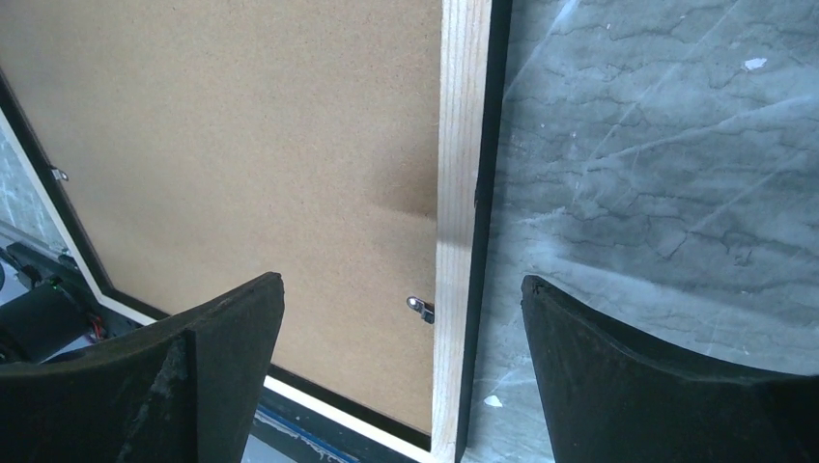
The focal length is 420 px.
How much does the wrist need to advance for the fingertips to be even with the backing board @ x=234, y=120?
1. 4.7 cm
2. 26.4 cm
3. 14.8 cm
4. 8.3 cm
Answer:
4. 8.3 cm
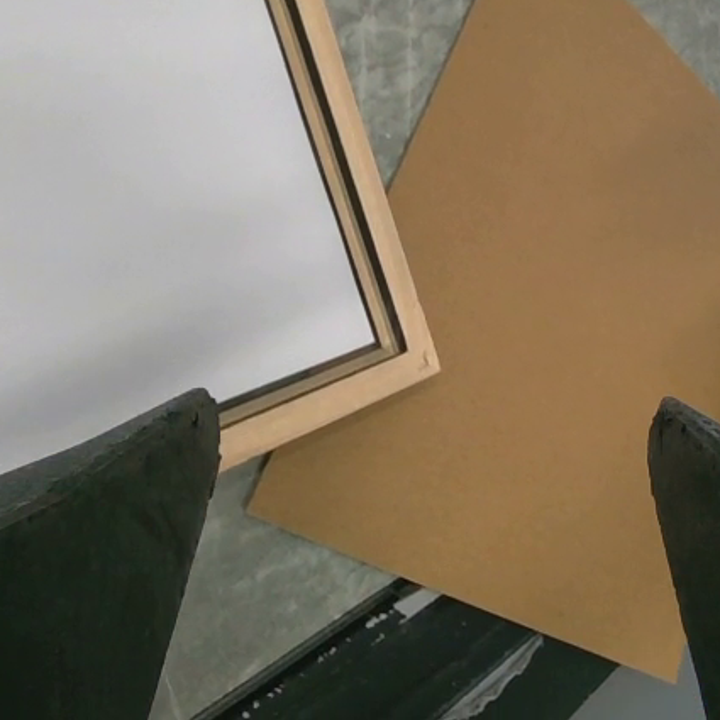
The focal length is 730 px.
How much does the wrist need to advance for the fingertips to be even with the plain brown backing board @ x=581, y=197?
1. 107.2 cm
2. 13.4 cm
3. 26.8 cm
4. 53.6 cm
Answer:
3. 26.8 cm
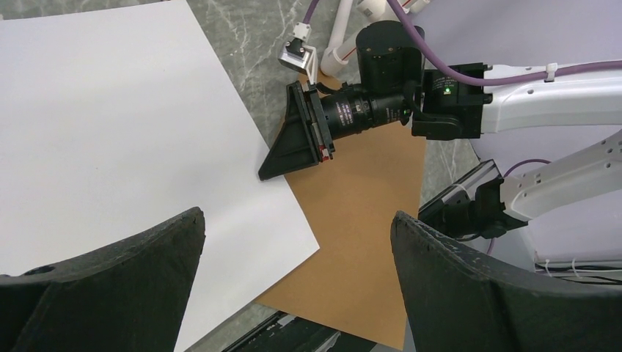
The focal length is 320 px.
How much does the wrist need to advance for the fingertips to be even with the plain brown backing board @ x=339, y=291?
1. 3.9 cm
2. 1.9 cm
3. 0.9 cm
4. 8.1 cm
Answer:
4. 8.1 cm
